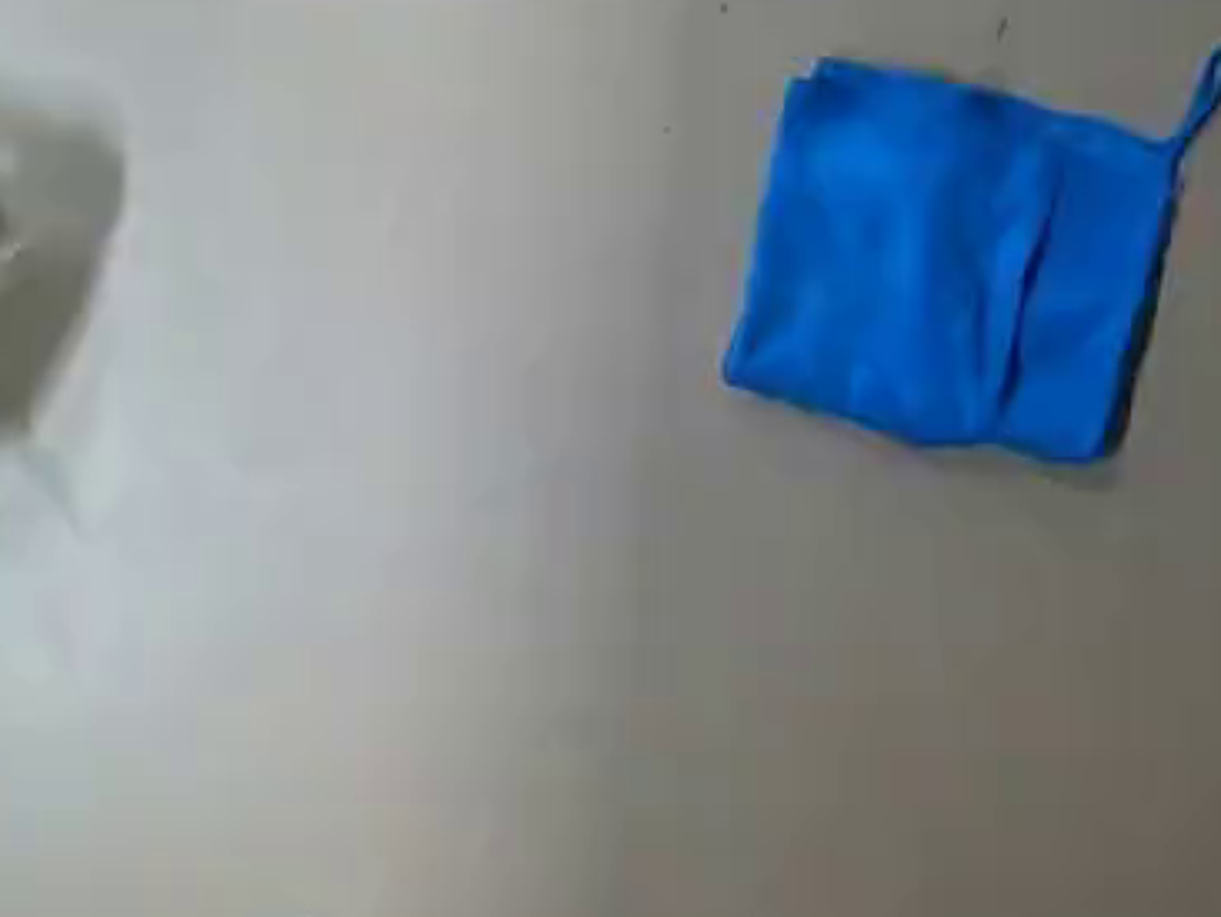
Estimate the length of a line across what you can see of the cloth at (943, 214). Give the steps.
Actual size ≈ 16.9 cm
Opposite edges: (771, 174), (1157, 264)
Size in pixels = √((1157 − 771)² + (264 − 174)²) = 396 px
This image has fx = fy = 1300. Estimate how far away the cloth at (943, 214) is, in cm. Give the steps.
Depth = focal length × actual size / size in pixels = 1300 × 16.9 / 396 = 55.5 cm
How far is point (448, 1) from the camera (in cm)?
55.1
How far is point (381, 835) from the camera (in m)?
0.623
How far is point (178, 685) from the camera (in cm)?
61.5
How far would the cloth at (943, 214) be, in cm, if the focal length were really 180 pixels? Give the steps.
Depth = focal length × actual size / size in pixels = 180 × 16.9 / 396 = 7.7 cm
